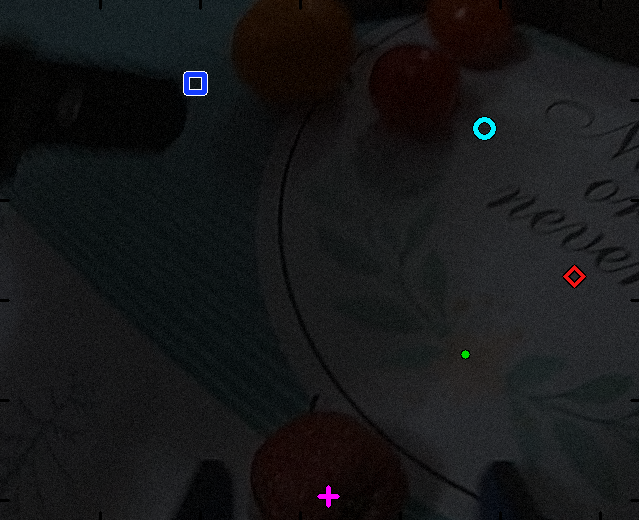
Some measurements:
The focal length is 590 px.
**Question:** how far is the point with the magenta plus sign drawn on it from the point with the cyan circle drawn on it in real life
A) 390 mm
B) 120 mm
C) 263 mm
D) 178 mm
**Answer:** B

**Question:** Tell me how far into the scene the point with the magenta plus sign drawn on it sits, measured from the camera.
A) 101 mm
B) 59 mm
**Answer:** A

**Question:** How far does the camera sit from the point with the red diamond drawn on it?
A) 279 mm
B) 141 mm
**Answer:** B

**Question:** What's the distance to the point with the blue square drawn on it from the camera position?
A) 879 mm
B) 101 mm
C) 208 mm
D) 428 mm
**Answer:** C

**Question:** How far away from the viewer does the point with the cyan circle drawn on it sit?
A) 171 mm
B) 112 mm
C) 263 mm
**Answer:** A

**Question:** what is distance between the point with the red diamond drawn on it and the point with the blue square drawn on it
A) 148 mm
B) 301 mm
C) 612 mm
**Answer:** A

